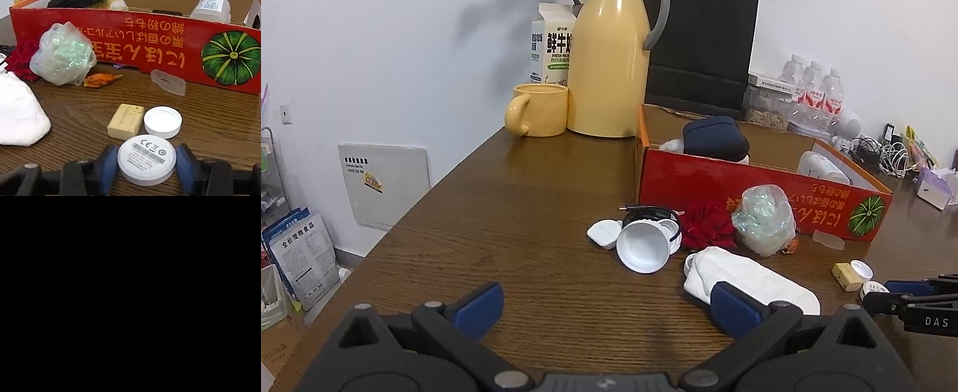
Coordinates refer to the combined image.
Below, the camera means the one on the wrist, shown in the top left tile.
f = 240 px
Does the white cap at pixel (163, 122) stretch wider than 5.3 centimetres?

no

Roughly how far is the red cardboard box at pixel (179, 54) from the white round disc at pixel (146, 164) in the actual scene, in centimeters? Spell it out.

twelve centimetres

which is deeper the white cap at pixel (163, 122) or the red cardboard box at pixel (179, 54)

the red cardboard box

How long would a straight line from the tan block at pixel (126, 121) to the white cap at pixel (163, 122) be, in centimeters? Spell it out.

three centimetres

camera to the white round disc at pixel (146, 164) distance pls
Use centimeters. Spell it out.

sixteen centimetres

